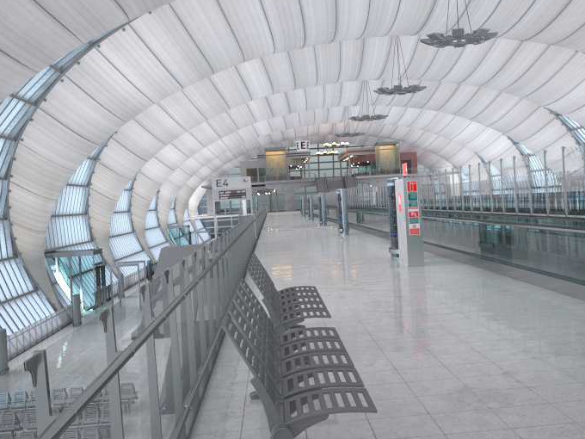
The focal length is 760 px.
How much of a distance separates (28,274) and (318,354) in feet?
143

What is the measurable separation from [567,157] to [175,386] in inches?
417

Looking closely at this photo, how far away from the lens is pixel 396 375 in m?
6.24

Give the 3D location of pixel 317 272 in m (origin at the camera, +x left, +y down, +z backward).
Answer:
(-0.53, 1.08, -15.63)

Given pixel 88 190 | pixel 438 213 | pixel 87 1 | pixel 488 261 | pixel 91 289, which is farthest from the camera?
pixel 88 190

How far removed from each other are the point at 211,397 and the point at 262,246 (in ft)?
66.6

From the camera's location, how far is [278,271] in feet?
53.8

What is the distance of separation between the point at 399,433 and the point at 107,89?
134 ft

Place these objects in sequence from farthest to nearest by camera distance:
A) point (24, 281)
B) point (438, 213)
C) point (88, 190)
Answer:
point (88, 190), point (24, 281), point (438, 213)

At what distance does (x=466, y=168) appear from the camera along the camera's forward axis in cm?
2105

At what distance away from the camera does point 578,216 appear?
13.4 m

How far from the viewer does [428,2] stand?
4340 centimetres

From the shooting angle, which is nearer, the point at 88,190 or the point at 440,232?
the point at 440,232

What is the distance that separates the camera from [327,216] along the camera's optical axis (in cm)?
5510

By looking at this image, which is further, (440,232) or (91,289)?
(91,289)

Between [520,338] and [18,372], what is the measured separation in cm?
603

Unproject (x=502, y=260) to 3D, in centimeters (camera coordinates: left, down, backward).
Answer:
(-369, 72, -1319)

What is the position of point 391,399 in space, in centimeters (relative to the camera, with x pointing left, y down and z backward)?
(-71, 130, -552)

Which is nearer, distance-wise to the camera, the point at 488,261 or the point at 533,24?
the point at 488,261

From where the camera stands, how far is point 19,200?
44336mm

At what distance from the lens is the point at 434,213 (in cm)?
2438

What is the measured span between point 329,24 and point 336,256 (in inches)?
1101

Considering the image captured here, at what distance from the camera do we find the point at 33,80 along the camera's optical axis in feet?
127
